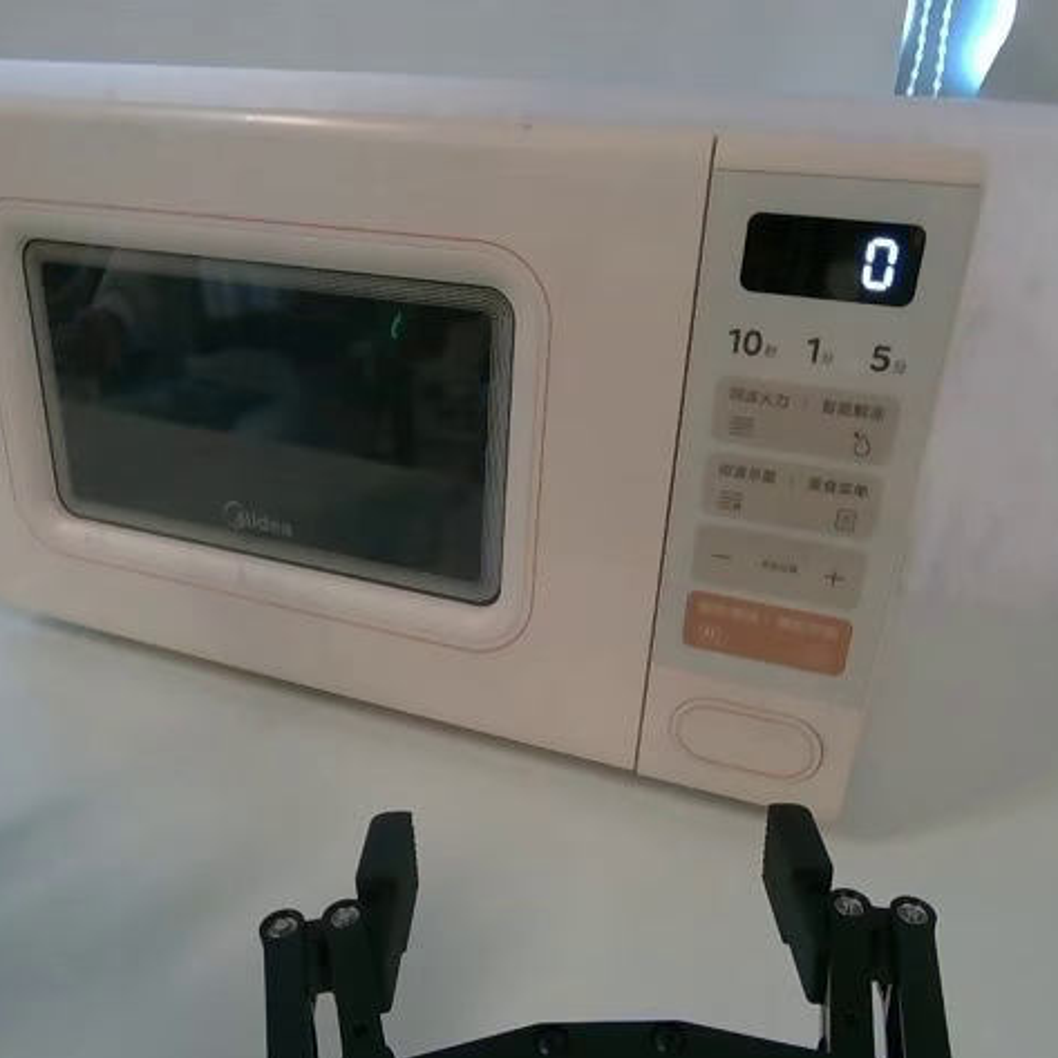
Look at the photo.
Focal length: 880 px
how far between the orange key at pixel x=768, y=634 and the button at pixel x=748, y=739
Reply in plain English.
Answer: Straight-line distance, the orange key at pixel x=768, y=634 to the button at pixel x=748, y=739: 0.045 metres.
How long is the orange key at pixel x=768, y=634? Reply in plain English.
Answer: The span of the orange key at pixel x=768, y=634 along its longest direction is 0.058 metres.
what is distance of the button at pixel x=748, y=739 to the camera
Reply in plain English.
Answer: Looking through the camera, the button at pixel x=748, y=739 is about 0.334 metres away.
